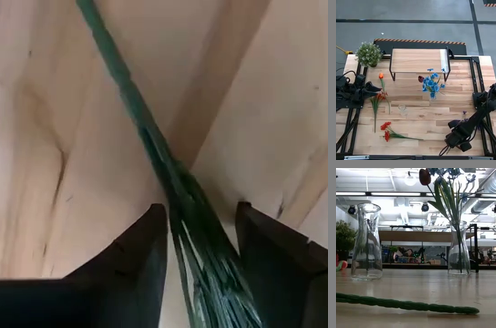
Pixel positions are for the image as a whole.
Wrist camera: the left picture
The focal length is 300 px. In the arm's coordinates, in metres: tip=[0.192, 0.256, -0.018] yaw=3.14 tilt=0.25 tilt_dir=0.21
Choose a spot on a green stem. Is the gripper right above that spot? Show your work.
Green stem: at (120, 83)
Spot straight below the gripper: (207, 214)
Error right in the picture ≈ -0.024 m
Error up in the picture ≈ 0.049 m
Picture right, in the arm's axes = (cos(yaw), sin(yaw)) = (cos(3.14), sin(3.14)) = (-1.000, 0.002)
Picture up, in the arm's axes = (-sin(yaw), cos(yaw)) = (-0.002, -1.000)
Move = error right · picture right + error up · picture up = -0.024 · (-1.000, 0.002) + 0.049 · (-0.002, -1.000) = (0.024, -0.049) m
New position = tip + move = (0.192, 0.256) + (0.024, -0.049) = (0.216, 0.207) m
Distance to move = √(0.024² + (-0.049)²) = 0.055 m
Lined up (within 0.02 m)? 0.055 ≥ 0.02, so no
